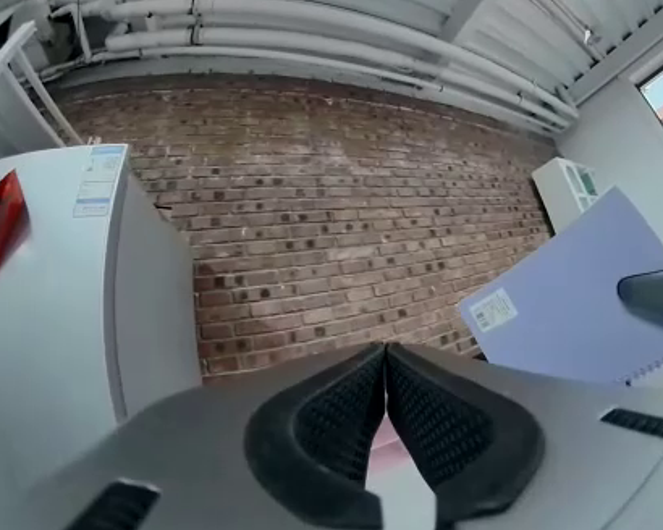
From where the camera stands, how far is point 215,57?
111.8 cm

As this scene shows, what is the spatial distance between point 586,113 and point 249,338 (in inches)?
141.62

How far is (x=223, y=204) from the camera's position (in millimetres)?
989

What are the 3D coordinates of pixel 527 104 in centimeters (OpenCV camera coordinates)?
(165.9, -135.9, 137.5)

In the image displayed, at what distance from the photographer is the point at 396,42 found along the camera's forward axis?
1091 millimetres

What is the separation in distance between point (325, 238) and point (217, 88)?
40.88 inches

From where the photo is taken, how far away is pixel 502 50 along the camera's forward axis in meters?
1.221

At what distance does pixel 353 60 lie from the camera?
3.683 ft

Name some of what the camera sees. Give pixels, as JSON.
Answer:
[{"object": "notebook", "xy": [576, 301]}]

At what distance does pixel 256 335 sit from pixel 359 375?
2.944ft

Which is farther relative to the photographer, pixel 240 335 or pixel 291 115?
pixel 291 115

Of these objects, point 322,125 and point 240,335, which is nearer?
point 240,335

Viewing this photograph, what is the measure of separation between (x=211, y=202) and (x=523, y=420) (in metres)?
1.122

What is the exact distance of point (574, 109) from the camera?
1.411 m

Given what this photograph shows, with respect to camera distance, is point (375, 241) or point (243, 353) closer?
point (243, 353)

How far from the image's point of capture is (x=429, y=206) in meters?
1.210

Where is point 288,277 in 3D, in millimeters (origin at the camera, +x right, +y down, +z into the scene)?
(-169, 49, 985)

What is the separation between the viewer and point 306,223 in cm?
104.7
